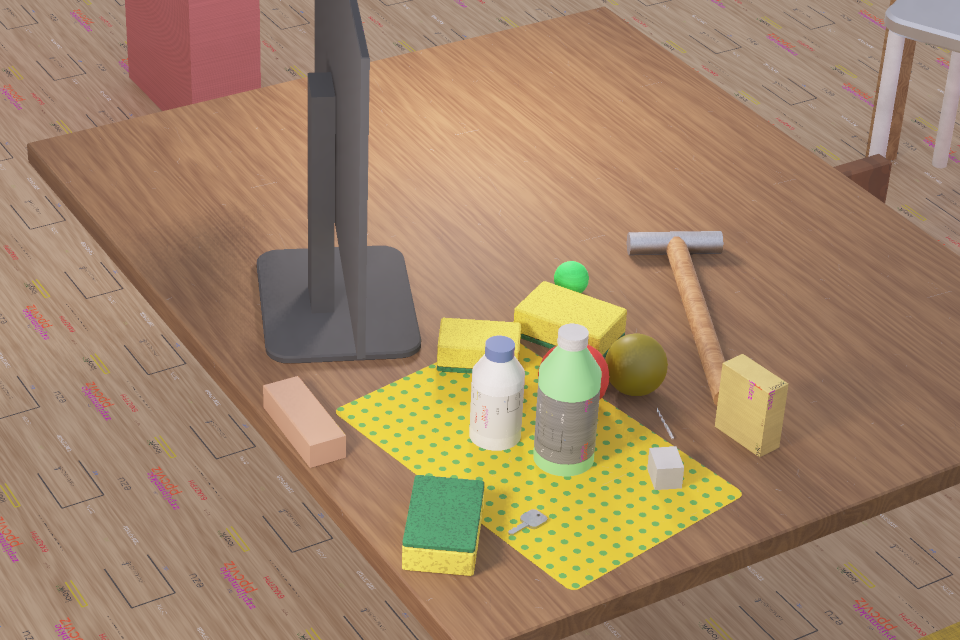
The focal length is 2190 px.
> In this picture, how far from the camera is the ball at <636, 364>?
Somewhere near 2.29 m.
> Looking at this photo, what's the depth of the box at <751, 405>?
Roughly 2.24 m from the viewpoint.
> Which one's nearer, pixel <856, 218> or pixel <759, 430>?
Pixel <759, 430> is nearer.
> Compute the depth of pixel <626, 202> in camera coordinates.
I'd say 2.67 m.
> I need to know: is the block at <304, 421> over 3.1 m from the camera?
no
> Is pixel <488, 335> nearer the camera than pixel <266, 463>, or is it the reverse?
Closer: pixel <488, 335>
